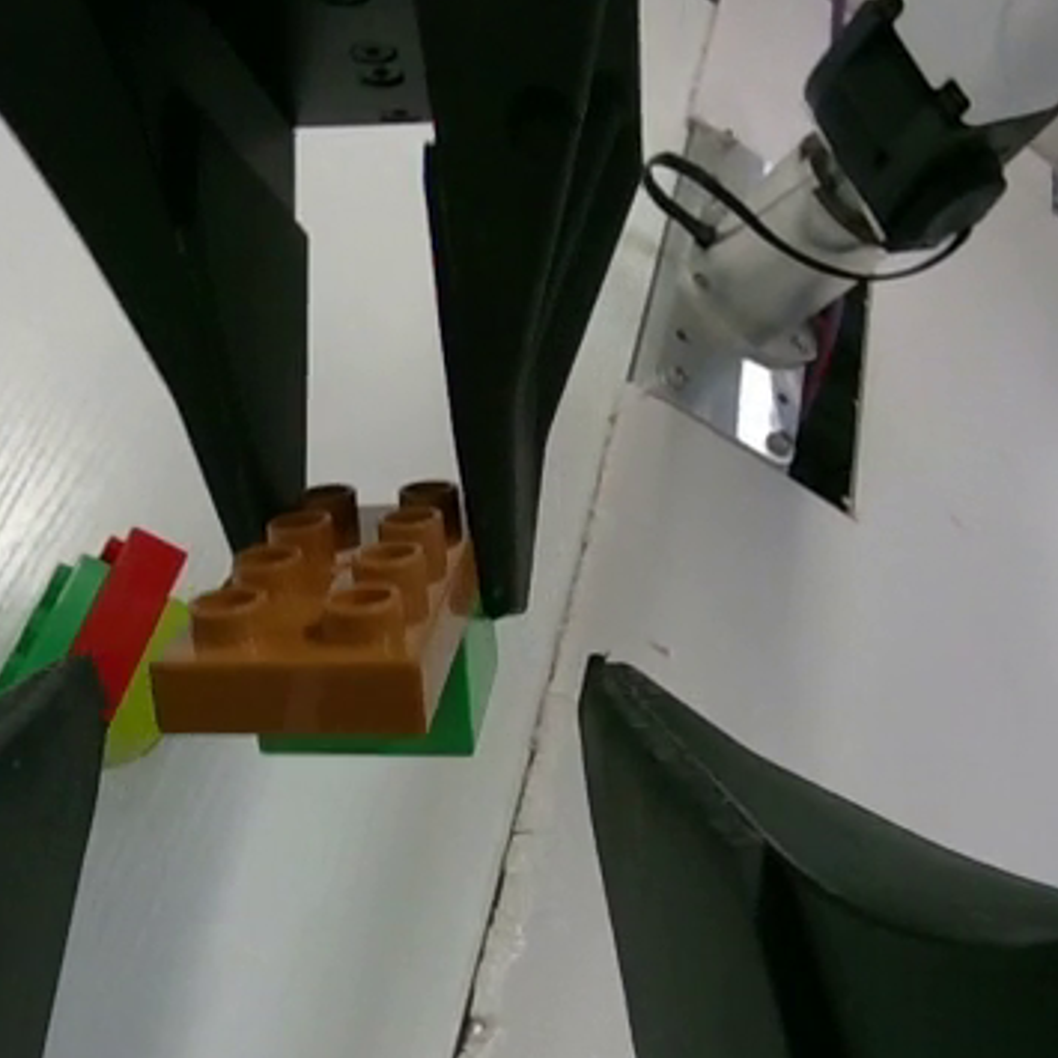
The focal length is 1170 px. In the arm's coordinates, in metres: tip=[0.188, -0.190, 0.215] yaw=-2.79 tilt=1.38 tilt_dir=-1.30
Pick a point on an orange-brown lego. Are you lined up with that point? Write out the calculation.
Orange-brown lego: pixel (329, 633)
Where the gripper would land if lowered vertically: (336, 688)
Offset right in the picture ≈ -0.007 m
Offset up in the picture ≈ -0.001 m
Picture right, in the arm's axes = (cos(yaw), sin(yaw)) = (cos(-2.79), sin(-2.79)) = (-0.939, -0.344)
Picture up, in the arm's axes = (-sin(yaw), cos(yaw)) = (0.344, -0.939)
Move = offset right × picture right + offset up × picture up = -0.007 × (-0.939, -0.344) + (-0.001) × (0.344, -0.939) = (0.006, 0.003) m
Goal = tip + move = (0.188, -0.190) + (0.006, 0.003) = (0.194, -0.187) m
Distance to move = √(0.006² + 0.003²) = 0.007 m
Lined up (within 0.02 m)? 0.007 < 0.02, so yes
